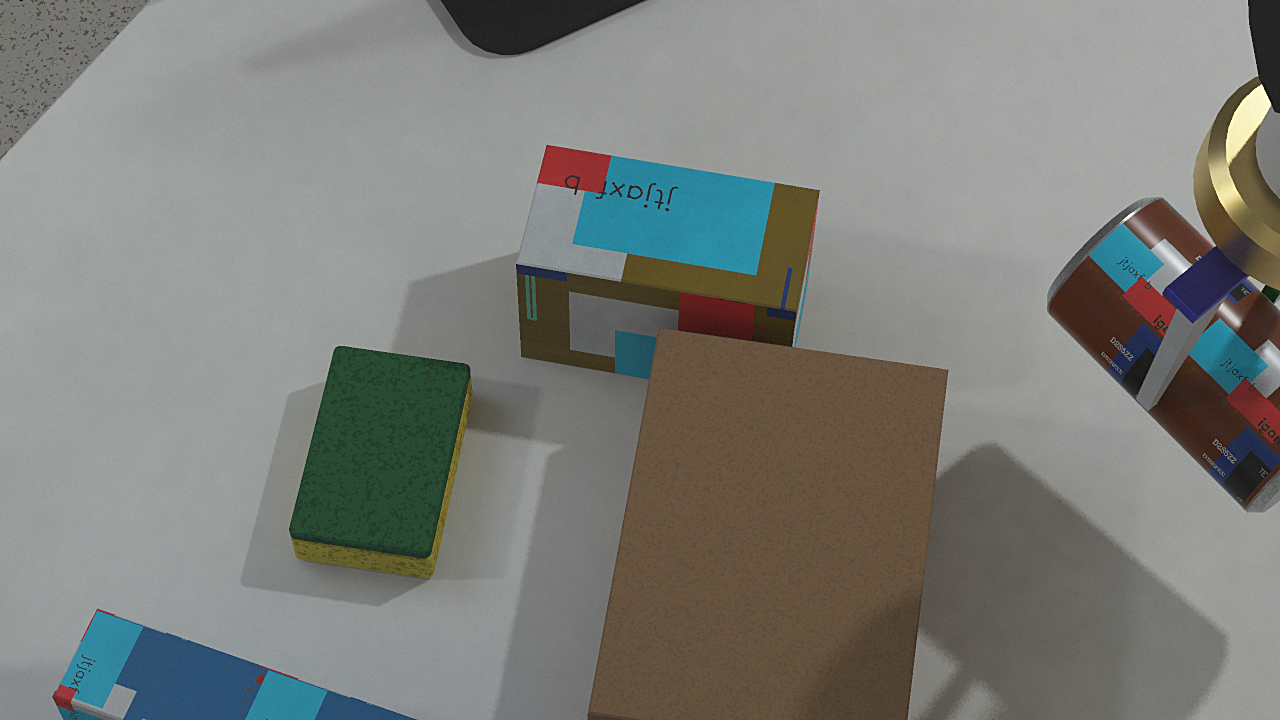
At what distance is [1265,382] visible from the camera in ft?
3.288

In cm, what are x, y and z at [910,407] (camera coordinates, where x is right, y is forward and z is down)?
(11.4, 108.5, 2.0)

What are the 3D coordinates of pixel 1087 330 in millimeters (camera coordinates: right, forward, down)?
(180, 1037, -12)

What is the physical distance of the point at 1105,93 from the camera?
1.251 metres

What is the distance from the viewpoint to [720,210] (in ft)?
3.669

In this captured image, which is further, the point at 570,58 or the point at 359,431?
the point at 570,58

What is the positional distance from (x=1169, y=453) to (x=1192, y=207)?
0.438 ft

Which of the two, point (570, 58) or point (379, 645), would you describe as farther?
point (570, 58)

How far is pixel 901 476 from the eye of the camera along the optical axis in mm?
1069

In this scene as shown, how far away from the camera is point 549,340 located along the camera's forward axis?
3.790 ft

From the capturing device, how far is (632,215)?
1116mm

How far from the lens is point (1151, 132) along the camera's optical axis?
1.240 m

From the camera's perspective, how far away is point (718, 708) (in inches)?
40.03

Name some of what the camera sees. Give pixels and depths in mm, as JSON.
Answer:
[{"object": "box", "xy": [657, 259], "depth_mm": 1105}]

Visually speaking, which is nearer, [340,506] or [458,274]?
[340,506]

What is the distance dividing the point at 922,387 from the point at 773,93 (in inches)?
8.63

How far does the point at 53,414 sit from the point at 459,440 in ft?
0.604

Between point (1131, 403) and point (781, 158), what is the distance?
0.667 feet
